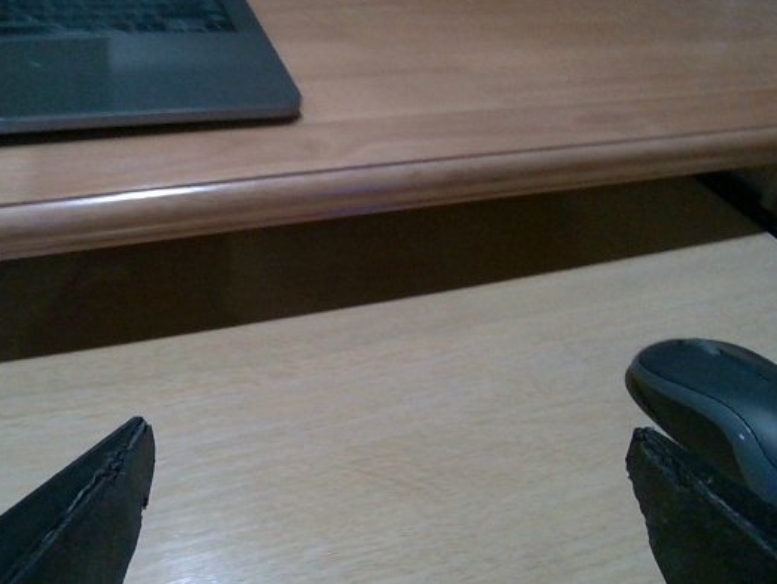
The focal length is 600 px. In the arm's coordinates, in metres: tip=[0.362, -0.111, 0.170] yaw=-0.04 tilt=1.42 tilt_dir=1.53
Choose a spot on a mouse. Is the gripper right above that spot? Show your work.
Mouse: at (730, 414)
Where the gripper would land: below the picture
Gap right in the picture ≈ 0.158 m
Gap up in the picture ≈ 0.099 m
Picture right, in the arm's axes = (cos(yaw), sin(yaw)) = (cos(-0.04), sin(-0.04)) = (0.999, -0.040)
Picture up, in the arm's axes = (-sin(yaw), cos(yaw)) = (0.040, 0.999)
Move = gap right × picture right + gap up × picture up = 0.158 × (0.999, -0.040) + 0.099 × (0.040, 0.999) = (0.162, 0.093) m
New position = tip + move = (0.362, -0.111) + (0.162, 0.093) = (0.524, -0.018) m
Distance to move = √(0.162² + 0.093²) = 0.187 m
Lined up (within 0.02 m)? 0.187 ≥ 0.02, so no
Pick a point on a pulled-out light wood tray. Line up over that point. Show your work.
Pulled-out light wood tray: at (311, 447)
Where the gripper would land: below the picture
Gap right in the picture ≈ -0.012 m
Gap up in the picture ≈ 0.096 m
Picture right, in the arm's axes = (cos(yaw), sin(yaw)) = (cos(-0.04), sin(-0.04)) = (0.999, -0.040)
Picture up, in the arm's axes = (-sin(yaw), cos(yaw)) = (0.040, 0.999)
Move = gap right × picture right + gap up × picture up = -0.012 × (0.999, -0.040) + 0.096 × (0.040, 0.999) = (-0.008, 0.096) m
New position = tip + move = (0.362, -0.111) + (-0.008, 0.096) = (0.354, -0.015) m
Distance to move = √((-0.008)² + 0.096²) = 0.096 m
Lined up already (within 0.02 m)? 0.096 ≥ 0.02, so no
